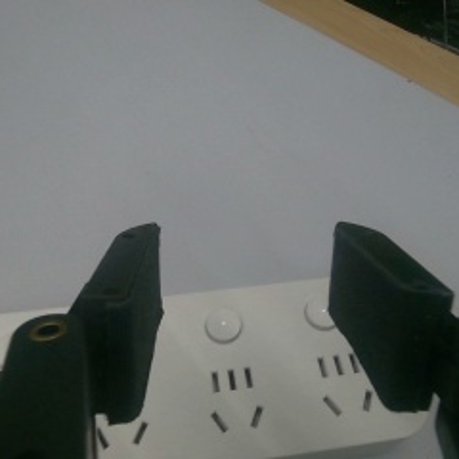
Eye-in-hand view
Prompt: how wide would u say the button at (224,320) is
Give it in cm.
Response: 1.4

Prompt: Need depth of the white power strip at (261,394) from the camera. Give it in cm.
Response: 15.2

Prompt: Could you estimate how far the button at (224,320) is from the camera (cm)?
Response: 16.8

